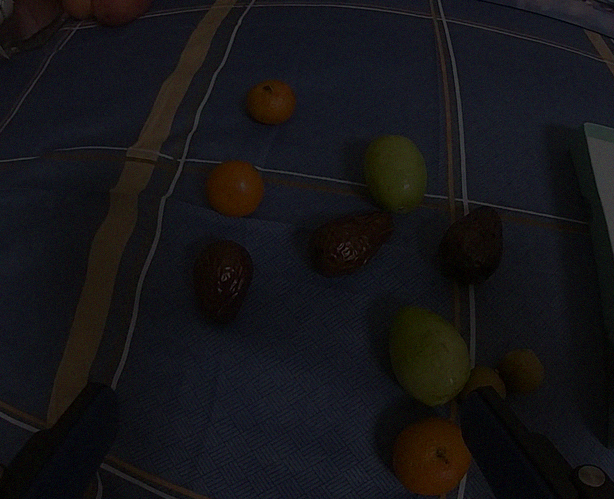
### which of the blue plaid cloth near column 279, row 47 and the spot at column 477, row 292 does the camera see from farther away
The blue plaid cloth near column 279, row 47.

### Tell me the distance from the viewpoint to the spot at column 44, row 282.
24.5 centimeters.

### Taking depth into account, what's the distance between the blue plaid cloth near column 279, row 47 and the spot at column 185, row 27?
11.9 centimeters.

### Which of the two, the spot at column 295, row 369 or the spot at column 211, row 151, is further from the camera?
The spot at column 211, row 151.

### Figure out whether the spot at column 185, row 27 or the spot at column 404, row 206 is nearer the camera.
The spot at column 404, row 206.

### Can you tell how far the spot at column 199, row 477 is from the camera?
18.8 centimeters.

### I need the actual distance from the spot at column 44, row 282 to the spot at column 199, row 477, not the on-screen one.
17.0 centimeters.

